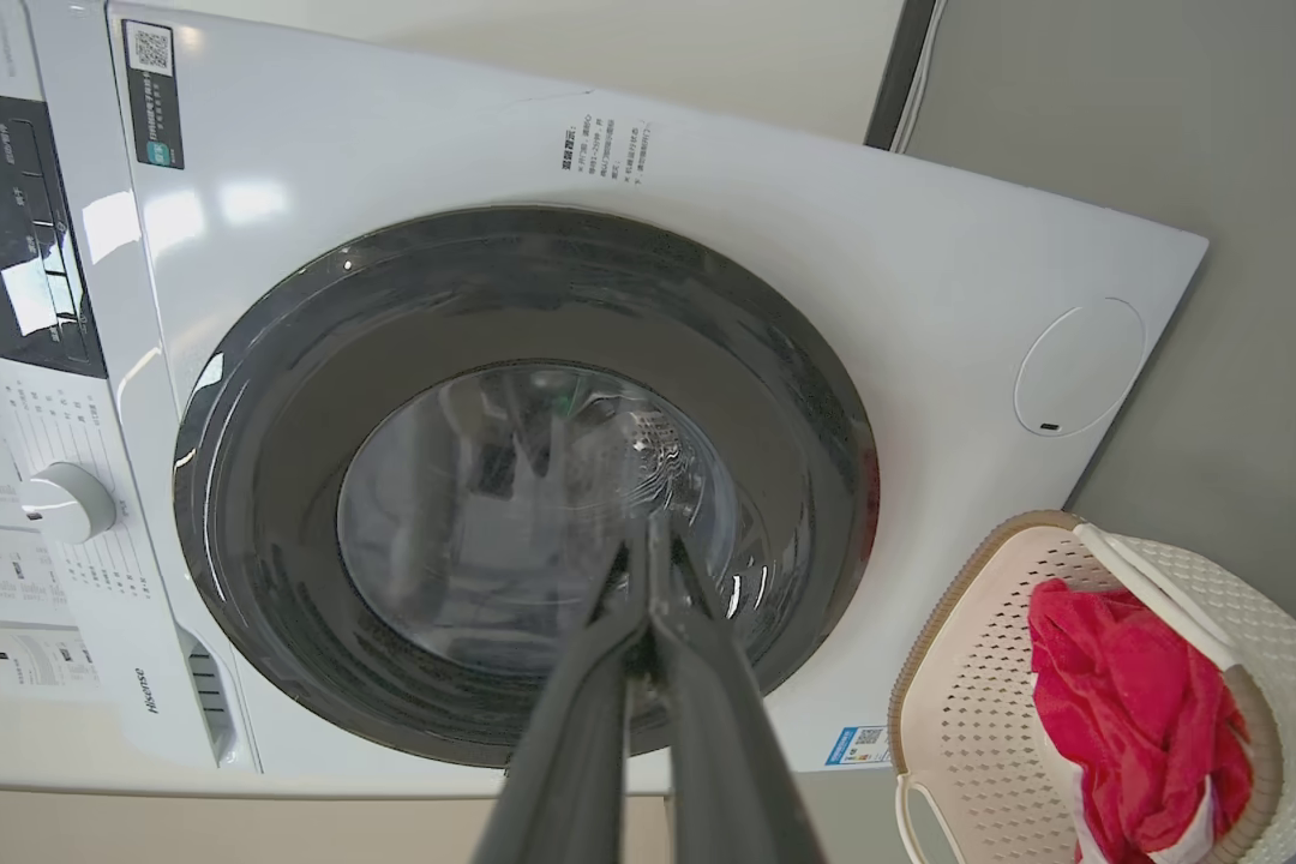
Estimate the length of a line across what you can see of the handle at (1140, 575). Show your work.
True size ≈ 10.6 cm
Opposite edges: (1082, 524), (1239, 663)
Apparent size = √((1239 − 1082)² + (663 − 524)²) = 210 px
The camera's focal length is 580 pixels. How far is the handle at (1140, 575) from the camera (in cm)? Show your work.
Depth = focal length × true size ÷ apparent size = 580 × 10.6 ÷ 210 = 29.3 cm
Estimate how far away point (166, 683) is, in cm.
46.3
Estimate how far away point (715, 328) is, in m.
0.317
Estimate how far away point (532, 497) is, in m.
0.449
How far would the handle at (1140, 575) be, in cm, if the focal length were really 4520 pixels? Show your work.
Depth = focal length × true size ÷ apparent size = 4520 × 10.6 ÷ 210 = 228.2 cm
